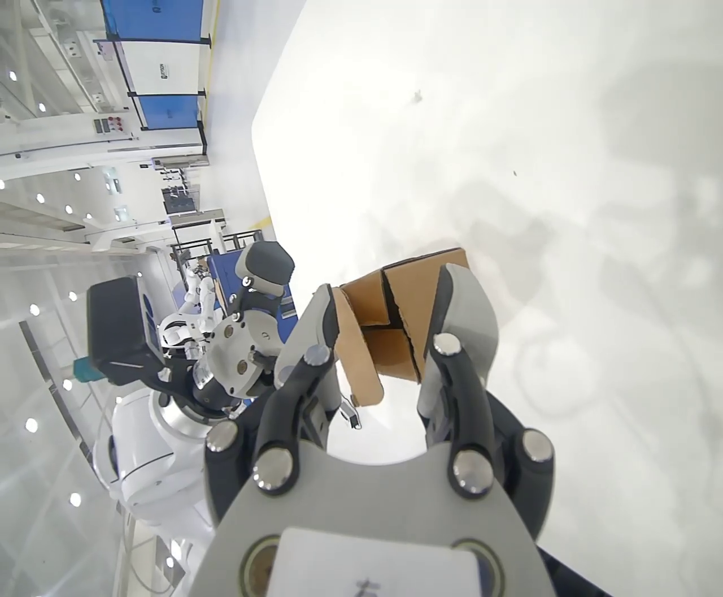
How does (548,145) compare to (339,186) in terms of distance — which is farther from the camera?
(339,186)

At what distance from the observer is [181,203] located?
5.194 m

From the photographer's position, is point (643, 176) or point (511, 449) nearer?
point (511, 449)

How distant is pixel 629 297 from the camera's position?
0.141 m

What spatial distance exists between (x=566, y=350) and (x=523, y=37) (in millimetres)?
190

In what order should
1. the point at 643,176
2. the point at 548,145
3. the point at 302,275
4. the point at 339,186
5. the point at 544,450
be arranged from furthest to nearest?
the point at 302,275, the point at 339,186, the point at 548,145, the point at 643,176, the point at 544,450

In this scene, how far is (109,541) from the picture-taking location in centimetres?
329.0

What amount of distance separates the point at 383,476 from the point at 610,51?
0.199m

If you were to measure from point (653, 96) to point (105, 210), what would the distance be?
7.428 meters

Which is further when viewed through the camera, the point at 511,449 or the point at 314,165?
the point at 314,165

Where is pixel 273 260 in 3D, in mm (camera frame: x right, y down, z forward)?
(-98, -28, 271)

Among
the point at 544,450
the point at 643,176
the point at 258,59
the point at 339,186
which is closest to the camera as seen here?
the point at 544,450

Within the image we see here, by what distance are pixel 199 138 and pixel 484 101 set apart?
6.314m

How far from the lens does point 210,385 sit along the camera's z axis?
0.764 ft

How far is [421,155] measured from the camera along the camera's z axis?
0.229 meters

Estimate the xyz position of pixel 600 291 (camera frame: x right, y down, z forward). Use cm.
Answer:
(12.9, 0.2, 15.2)

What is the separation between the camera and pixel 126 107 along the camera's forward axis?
4.268 m

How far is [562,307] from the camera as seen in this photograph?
170 millimetres

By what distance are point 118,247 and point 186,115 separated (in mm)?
3037

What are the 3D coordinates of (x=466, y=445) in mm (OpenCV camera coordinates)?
(22, 37, 63)

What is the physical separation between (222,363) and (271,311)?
0.219 ft

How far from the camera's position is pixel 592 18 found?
118 mm

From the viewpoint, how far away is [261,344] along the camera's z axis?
23.4 cm
